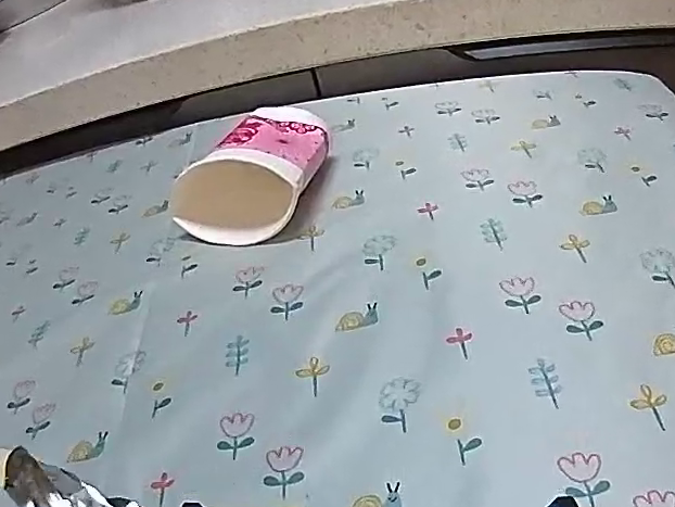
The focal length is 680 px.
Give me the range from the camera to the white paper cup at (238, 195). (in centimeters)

34.4 centimeters or so.

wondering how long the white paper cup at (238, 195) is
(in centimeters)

It's about 10.0 centimeters long.

